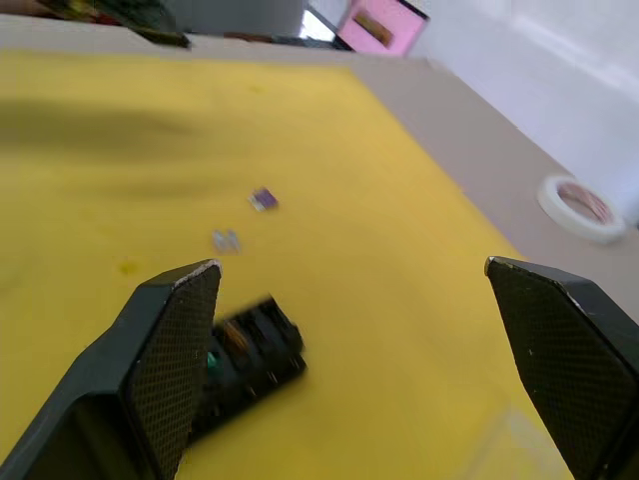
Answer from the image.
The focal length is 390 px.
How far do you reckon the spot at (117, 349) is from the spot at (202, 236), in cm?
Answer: They're about 22.8 centimetres apart.
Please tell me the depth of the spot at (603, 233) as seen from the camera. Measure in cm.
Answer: It's about 45.7 centimetres away.
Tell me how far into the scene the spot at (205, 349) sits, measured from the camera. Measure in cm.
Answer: Its depth is about 9.0 centimetres.
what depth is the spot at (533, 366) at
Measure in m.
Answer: Roughly 0.082 metres.
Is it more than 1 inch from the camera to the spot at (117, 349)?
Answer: Yes.
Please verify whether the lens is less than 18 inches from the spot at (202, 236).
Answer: Yes.
